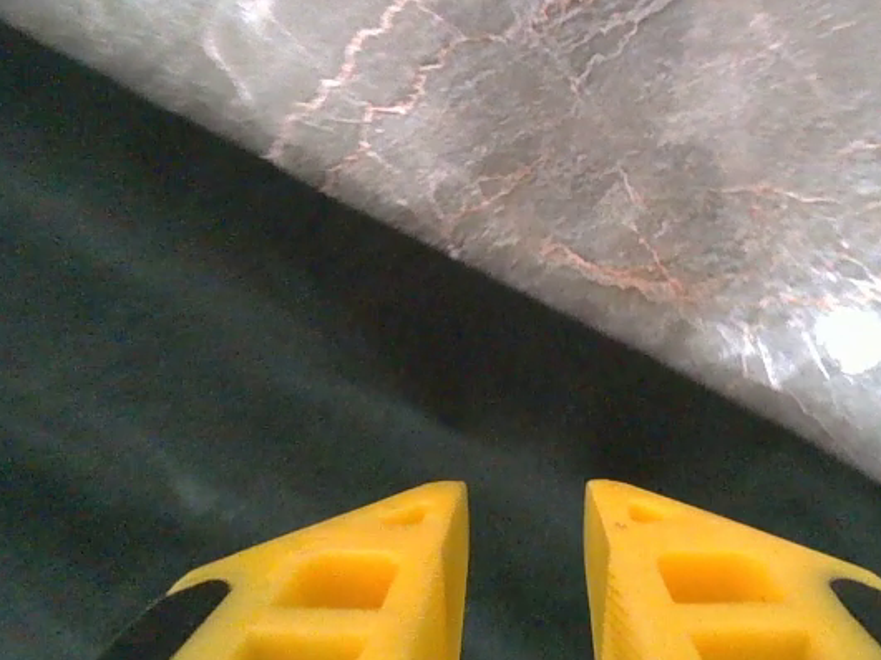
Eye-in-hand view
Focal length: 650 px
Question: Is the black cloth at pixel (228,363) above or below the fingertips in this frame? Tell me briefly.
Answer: In the frame, the black cloth at pixel (228,363) is above the fingertips.

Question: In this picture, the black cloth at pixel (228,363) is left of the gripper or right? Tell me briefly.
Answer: Confirmed: left.

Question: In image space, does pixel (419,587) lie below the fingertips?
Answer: Yes.

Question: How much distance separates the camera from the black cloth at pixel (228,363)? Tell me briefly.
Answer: 11.2cm from the camera.

